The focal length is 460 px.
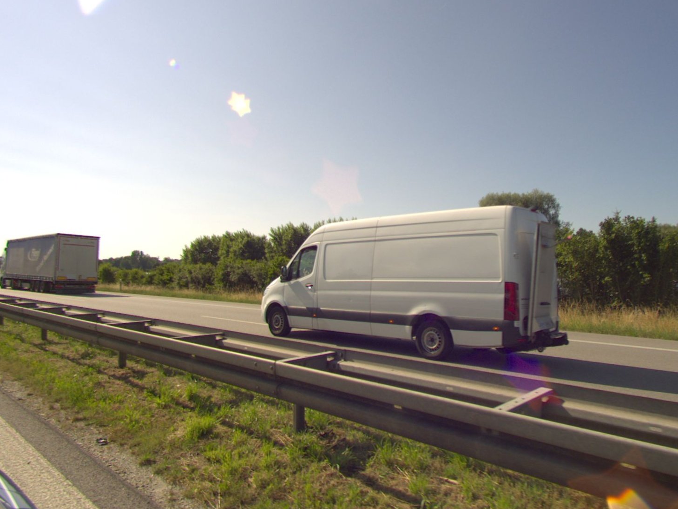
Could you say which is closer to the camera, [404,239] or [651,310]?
[651,310]

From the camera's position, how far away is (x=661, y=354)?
17.9 feet

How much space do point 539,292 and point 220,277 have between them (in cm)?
4198

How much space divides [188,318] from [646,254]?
44.9 ft

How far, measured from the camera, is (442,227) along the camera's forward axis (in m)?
7.95

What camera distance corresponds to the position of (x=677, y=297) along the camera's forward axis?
5.37m

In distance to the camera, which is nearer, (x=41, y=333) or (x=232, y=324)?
(x=41, y=333)

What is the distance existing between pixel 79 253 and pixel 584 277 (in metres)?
31.8

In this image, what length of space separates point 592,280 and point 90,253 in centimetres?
3200

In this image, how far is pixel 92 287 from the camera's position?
32.5 m

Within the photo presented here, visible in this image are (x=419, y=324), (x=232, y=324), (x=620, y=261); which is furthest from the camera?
(x=232, y=324)

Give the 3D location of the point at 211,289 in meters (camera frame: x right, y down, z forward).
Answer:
(-12.22, 3.29, 45.64)

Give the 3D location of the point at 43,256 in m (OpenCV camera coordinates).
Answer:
(-20.48, 0.16, 33.93)

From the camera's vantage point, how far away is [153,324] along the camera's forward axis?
44.7 feet

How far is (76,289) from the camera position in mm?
30825

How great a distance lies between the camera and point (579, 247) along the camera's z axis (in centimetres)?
624

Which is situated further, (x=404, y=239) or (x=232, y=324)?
(x=232, y=324)

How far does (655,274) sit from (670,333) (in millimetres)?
726

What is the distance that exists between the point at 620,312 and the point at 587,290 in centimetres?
50

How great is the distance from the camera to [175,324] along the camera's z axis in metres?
13.6

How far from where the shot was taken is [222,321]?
1466 centimetres

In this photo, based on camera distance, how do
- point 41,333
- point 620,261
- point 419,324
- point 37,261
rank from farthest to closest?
point 37,261, point 41,333, point 419,324, point 620,261

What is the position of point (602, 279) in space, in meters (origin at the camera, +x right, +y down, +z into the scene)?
(3.54, 0.33, 5.97)
